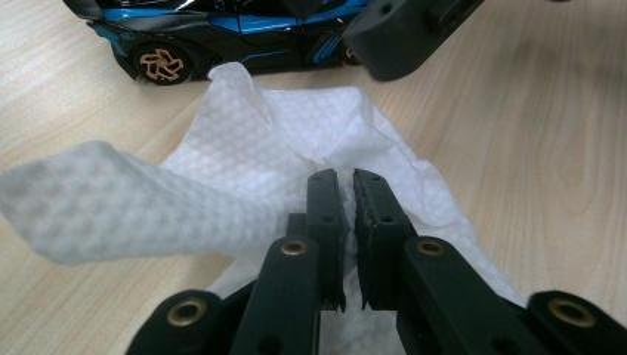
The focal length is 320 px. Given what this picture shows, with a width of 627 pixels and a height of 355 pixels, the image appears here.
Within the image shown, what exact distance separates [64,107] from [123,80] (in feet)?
0.085

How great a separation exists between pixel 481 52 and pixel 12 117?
0.225m

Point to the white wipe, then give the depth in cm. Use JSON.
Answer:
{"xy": [244, 156], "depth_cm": 9.4}

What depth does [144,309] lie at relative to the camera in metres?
0.097

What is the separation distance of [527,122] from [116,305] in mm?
183

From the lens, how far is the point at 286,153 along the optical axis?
0.094 meters

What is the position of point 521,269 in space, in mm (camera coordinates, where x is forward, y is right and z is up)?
(113, 74, -33)

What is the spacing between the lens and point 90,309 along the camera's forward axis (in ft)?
0.313

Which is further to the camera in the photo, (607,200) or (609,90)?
(609,90)

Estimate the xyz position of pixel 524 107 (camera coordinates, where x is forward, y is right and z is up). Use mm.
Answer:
(157, 104, 35)

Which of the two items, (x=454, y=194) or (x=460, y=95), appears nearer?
(x=454, y=194)

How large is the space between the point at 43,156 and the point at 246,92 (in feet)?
0.296

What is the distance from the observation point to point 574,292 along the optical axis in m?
0.110

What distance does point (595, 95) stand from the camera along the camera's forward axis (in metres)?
0.166

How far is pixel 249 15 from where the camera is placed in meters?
0.135

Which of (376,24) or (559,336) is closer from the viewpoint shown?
(559,336)

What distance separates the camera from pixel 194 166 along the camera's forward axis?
0.306 ft

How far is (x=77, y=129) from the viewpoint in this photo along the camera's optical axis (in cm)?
12.8
